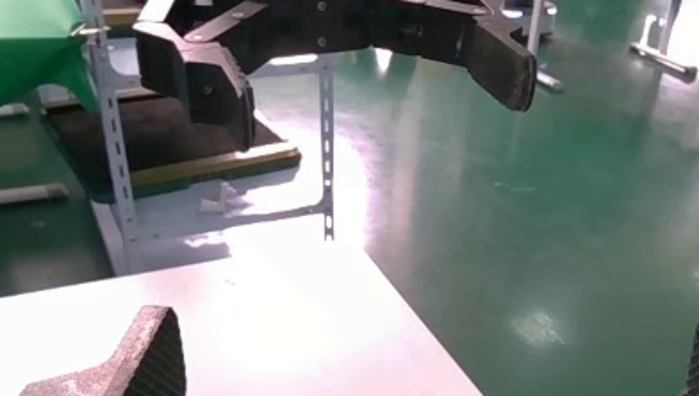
Camera-to-pixel (544, 263) range?
[1] 5.2 ft
[2] 7.7 ft
=> 2
Tell me the distance from the viewpoint to pixel (555, 77).
[1] 35.2 ft
[2] 12.6 ft
[3] 17.7 ft
[4] 24.9 ft
=> 2
Next, the distance between pixel (544, 263) and pixel (446, 284).
[1] 1.1 ft
[2] 0.7 ft
=> 1
Judging by depth only, is pixel (446, 284) nearer to the viewer than pixel (152, 147)?
[1] No
[2] Yes
=> 1
Could you estimate how far pixel (555, 243) is from the camera?
[1] 8.0 ft
[2] 12.1 ft
=> 1
Give me the range from the camera to pixel (393, 104).
[1] 11.3 ft
[2] 23.5 ft
=> 1
Give the depth of pixel (307, 116) relative to the camera.
[1] 10.7 ft
[2] 20.7 ft
=> 1
How far is pixel (555, 243) to pixel (555, 77)?
[1] 5.2 ft
[2] 3.2 ft
[3] 1.9 ft
[4] 8.6 ft
=> 1
